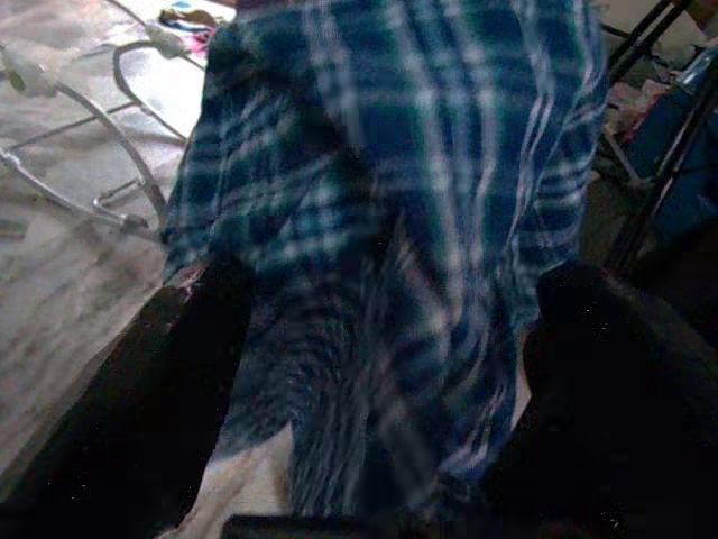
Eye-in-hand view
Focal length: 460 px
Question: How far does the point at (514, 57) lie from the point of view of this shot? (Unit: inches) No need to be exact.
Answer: The estimated depth of the point at (514, 57) from the camera is 3 in.

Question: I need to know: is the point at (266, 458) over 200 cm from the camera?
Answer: no

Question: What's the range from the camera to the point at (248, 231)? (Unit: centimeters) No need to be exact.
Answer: The point at (248, 231) lies at roughly 11 cm from the camera.

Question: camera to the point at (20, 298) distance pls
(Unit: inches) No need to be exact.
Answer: The point at (20, 298) appears at a camera distance of 32 in.

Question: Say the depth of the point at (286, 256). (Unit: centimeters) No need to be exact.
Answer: The point at (286, 256) sits 10 cm from the camera.

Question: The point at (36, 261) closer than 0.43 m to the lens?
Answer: no

